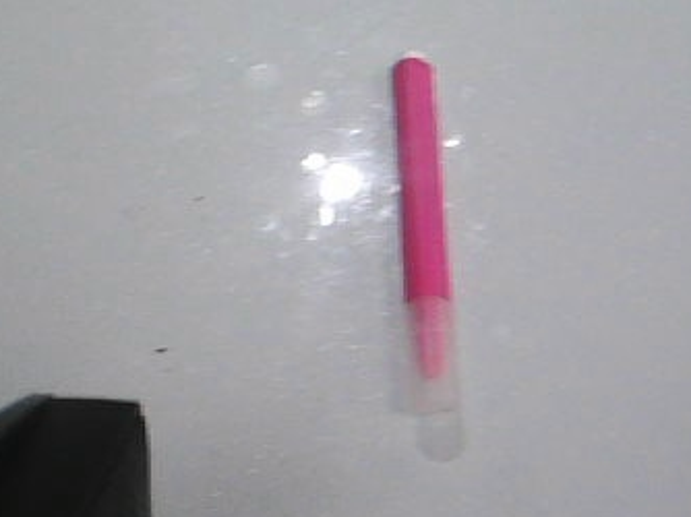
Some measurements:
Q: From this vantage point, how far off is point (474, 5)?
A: 383 mm
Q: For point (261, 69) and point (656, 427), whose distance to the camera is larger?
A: point (261, 69)
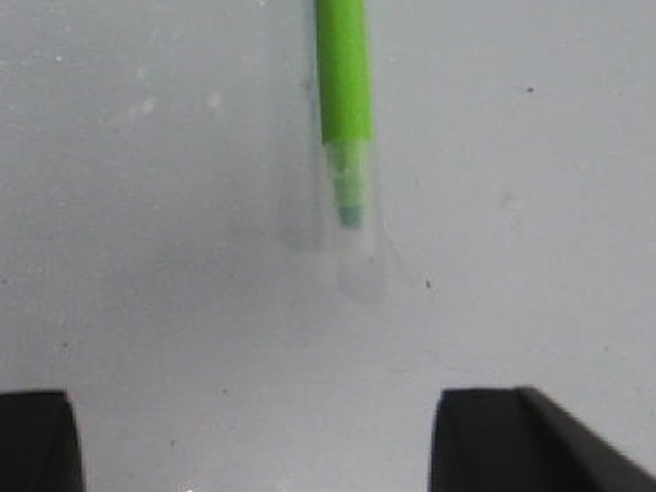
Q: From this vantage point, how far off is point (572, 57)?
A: 289 mm
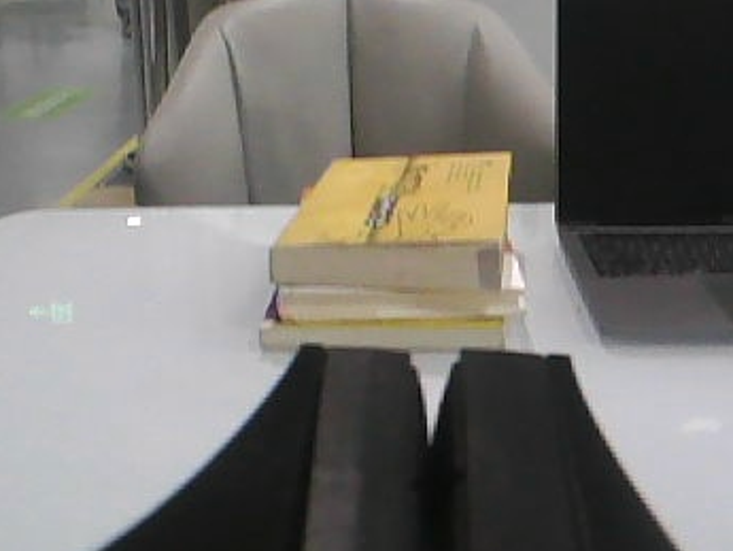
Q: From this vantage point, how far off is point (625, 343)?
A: 646 mm
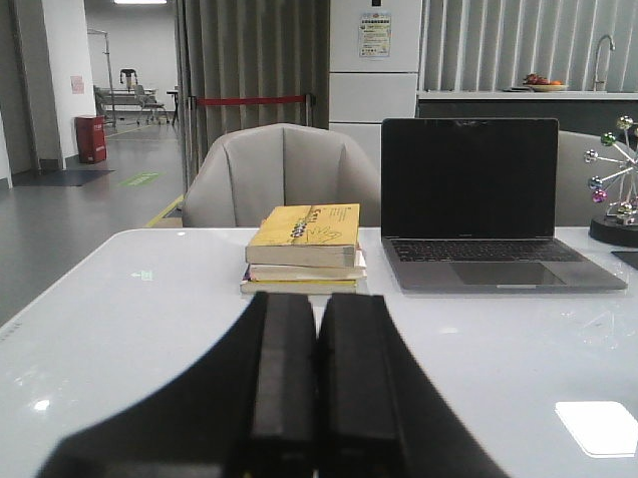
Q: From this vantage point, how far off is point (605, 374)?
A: 481 mm
